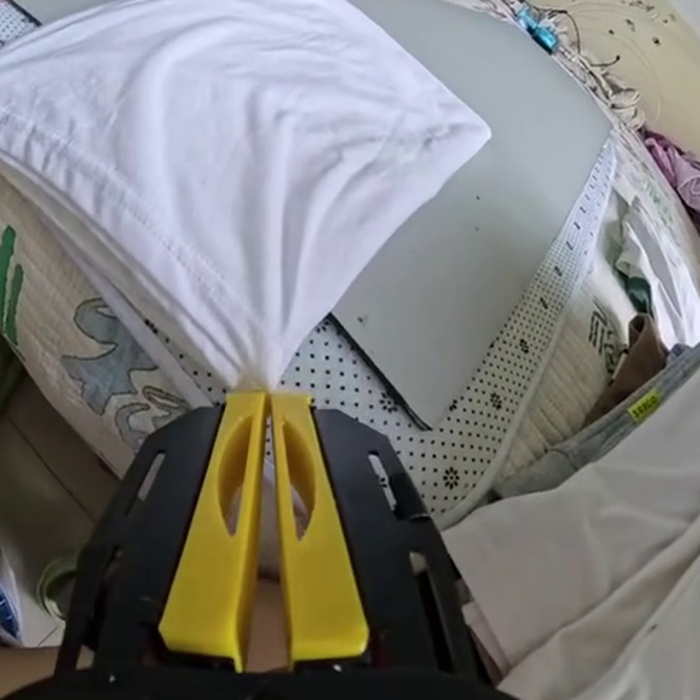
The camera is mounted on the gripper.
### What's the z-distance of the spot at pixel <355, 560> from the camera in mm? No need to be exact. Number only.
67

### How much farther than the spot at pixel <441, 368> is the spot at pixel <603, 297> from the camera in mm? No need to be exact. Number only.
208

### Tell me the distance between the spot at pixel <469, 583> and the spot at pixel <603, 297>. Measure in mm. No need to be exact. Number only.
400

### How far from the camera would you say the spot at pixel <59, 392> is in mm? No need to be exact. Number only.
262

